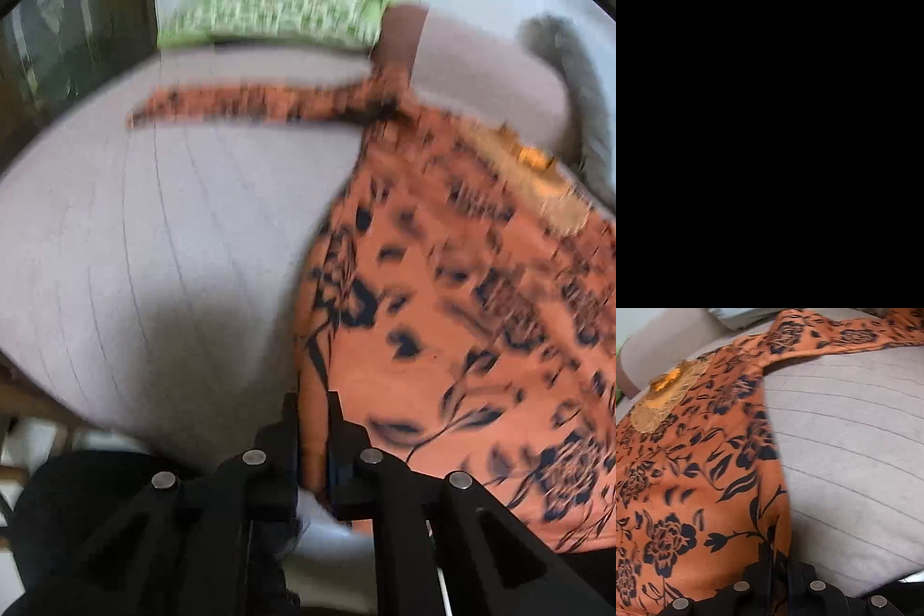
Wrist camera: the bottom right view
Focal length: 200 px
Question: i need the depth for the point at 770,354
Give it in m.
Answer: 0.320 m.

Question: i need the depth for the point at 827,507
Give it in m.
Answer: 0.166 m.

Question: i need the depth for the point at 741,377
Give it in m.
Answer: 0.307 m.

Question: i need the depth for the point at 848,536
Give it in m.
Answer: 0.146 m.

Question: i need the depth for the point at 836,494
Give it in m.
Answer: 0.168 m.

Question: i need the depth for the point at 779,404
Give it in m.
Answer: 0.253 m.

